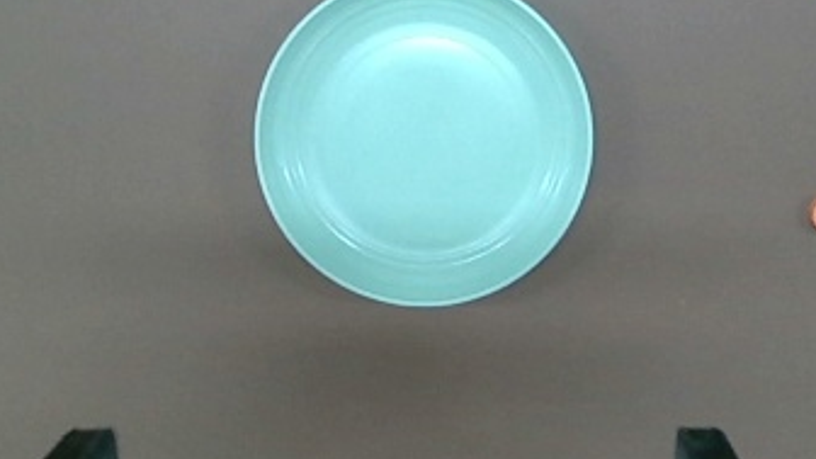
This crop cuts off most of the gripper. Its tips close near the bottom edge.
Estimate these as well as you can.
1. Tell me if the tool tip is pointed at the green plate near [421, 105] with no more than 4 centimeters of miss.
Yep.
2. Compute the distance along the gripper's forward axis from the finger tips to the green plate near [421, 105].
40 centimeters.
